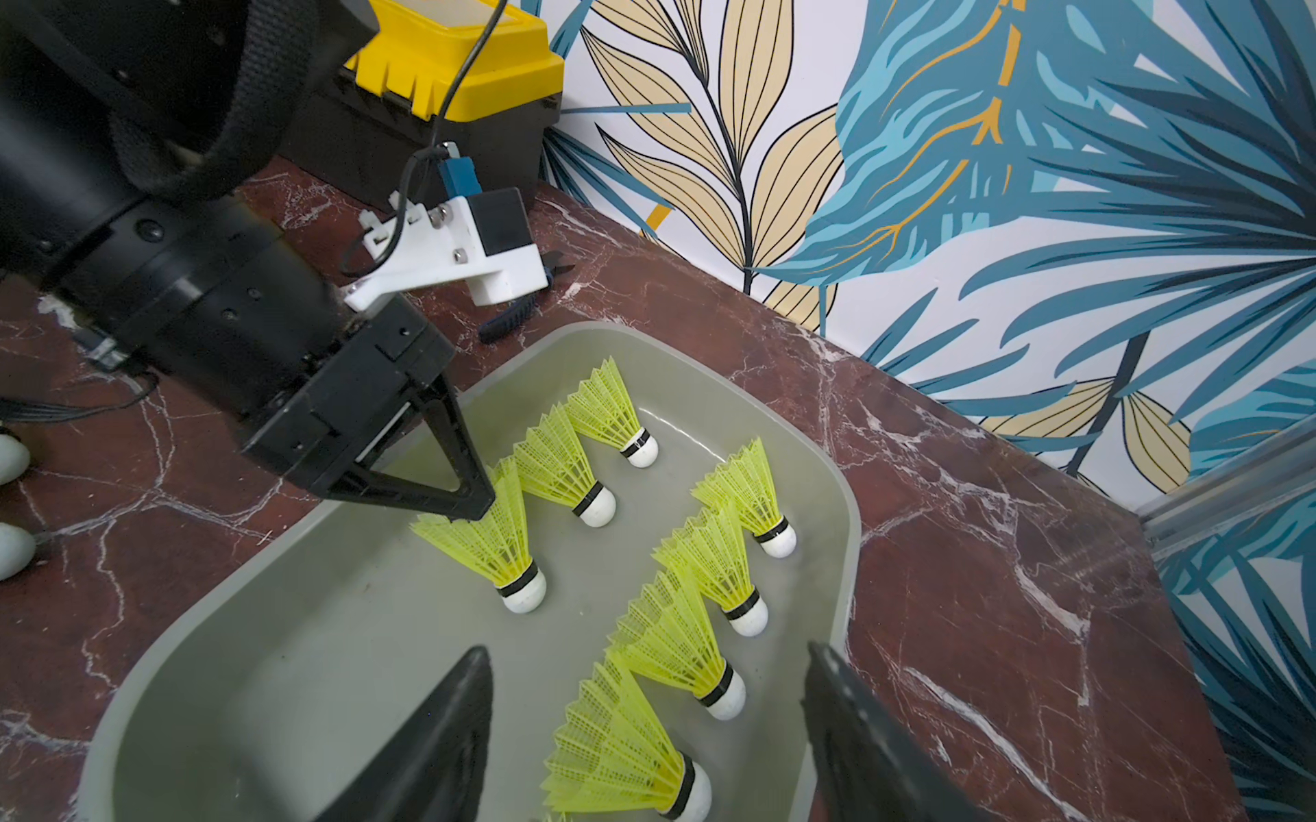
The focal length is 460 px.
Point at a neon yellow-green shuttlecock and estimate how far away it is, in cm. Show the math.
Location: (742, 483)
Edge pixels: (723, 463), (791, 551)
Span in pixels = √((791 − 723)² + (551 − 463)²) = 111 px
True span ≈ 7.9 cm
Distance from the camera = focal length × true span / span in pixels = 460 × 7.9 / 111 = 32.7 cm
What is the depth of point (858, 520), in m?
0.313
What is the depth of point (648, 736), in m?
0.220
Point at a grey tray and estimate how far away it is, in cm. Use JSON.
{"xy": [262, 700], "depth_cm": 21.8}
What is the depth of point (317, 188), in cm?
48.6
